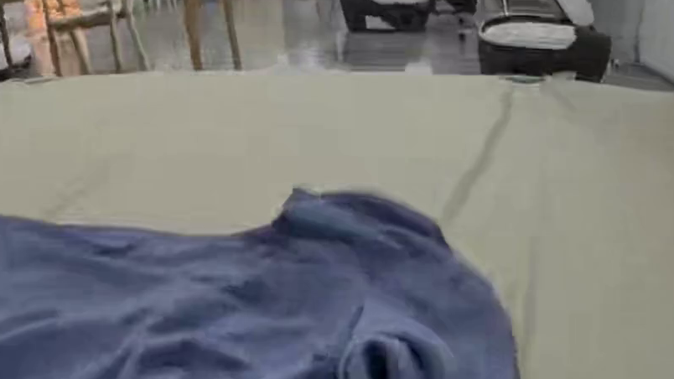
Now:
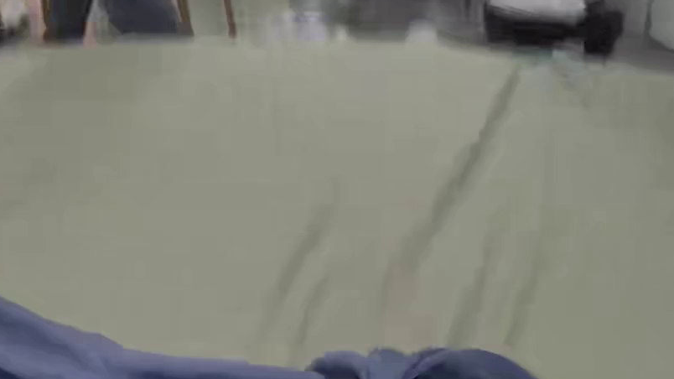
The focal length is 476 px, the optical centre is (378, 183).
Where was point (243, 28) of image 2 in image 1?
[245, 64]
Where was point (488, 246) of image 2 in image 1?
[499, 231]
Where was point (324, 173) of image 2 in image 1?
[353, 181]
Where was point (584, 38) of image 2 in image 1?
[576, 69]
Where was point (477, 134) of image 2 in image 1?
[482, 147]
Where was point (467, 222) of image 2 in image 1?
[480, 214]
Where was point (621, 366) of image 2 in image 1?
[619, 315]
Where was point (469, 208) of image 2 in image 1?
[481, 203]
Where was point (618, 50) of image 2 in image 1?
[607, 77]
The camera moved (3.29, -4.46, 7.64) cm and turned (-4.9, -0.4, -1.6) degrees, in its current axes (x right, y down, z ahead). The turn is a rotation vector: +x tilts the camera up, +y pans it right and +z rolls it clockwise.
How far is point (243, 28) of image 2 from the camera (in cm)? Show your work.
In image 1: (245, 64)
Lens distortion: too large to triangulate
Estimated depth ≈ 287.2 cm
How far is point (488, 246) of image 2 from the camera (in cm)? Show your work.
In image 1: (499, 231)
Lens distortion: small
Without the rotation = (499, 231) rotated by (4.9, 0.4, 1.6) degrees = (501, 194)
Parallax in y = 194 - 246 = -52 px
Pixels from centre = 194 - 183 = 11 px
Depth = (focal length * move down - pixels from centre * move ahead) / parallax = (476 * (-4.46) - 11 * 7.64) / (-52) = (-2122.96 - 84.04) / (-52) = -2207 / (-52) = 42.4 cm
